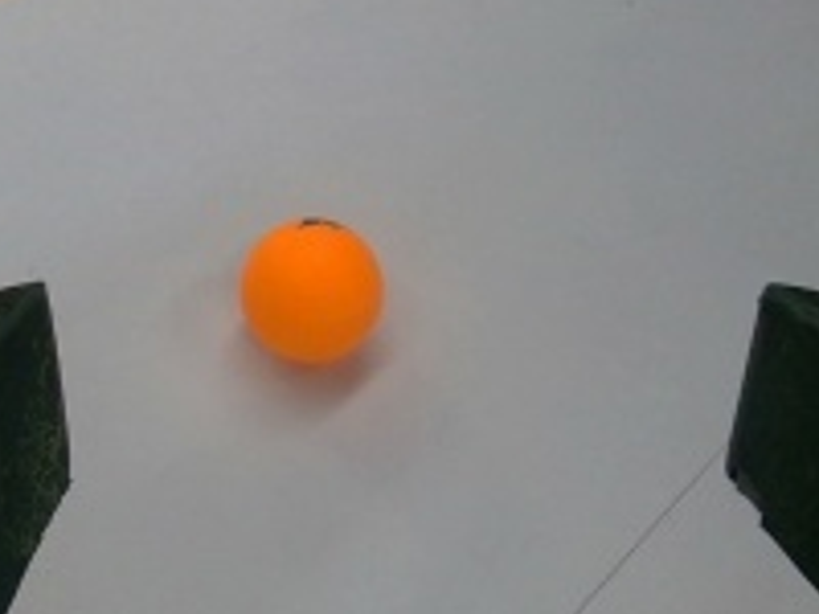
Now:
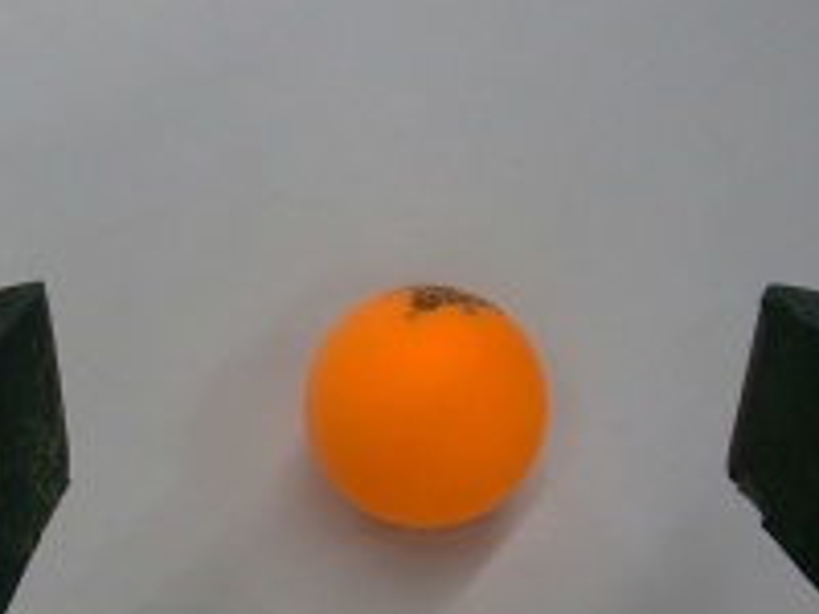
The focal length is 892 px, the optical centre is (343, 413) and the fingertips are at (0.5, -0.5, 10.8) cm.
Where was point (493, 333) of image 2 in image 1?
[348, 244]
